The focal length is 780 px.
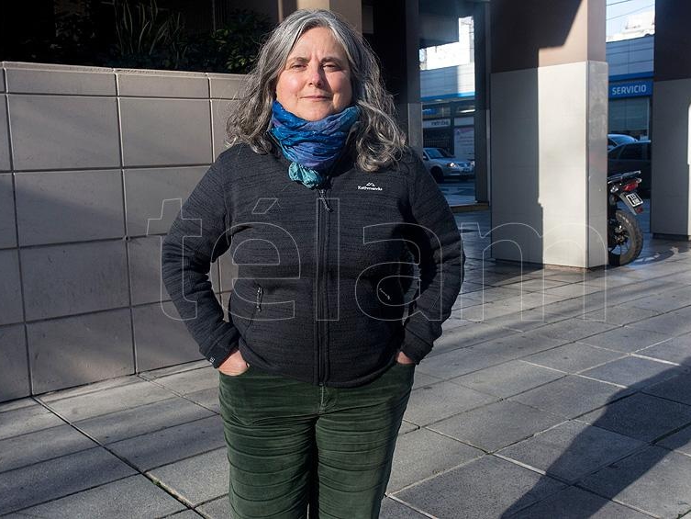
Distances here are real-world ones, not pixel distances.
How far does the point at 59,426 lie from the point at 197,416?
790 mm

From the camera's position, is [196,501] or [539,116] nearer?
[196,501]

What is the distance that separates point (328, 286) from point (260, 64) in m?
0.69

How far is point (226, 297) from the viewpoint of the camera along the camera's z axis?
236 inches

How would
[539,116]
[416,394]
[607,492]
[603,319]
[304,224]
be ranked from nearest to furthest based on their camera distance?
[304,224] < [607,492] < [416,394] < [603,319] < [539,116]

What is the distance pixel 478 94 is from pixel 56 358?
52.0ft

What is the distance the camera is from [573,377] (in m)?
5.21

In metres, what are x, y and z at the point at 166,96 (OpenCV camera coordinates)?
(-1.26, -1.15, 5.56)

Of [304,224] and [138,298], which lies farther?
[138,298]

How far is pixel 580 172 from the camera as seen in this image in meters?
8.94

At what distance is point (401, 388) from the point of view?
230cm

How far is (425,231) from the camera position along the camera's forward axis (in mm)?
2352

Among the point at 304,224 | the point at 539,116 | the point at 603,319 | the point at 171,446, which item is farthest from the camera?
the point at 539,116

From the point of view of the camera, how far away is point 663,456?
390 cm

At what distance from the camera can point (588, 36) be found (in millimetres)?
8727

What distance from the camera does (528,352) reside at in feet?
19.3

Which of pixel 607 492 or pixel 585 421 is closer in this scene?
pixel 607 492

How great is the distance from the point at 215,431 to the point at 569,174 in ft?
19.9

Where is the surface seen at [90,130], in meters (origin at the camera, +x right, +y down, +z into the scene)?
(-1.69, -0.85, 5.24)

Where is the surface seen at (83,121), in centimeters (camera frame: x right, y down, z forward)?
(-172, -90, 520)

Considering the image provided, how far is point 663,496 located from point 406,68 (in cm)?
1226

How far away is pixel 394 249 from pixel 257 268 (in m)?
0.39

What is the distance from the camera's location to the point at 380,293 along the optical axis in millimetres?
2275
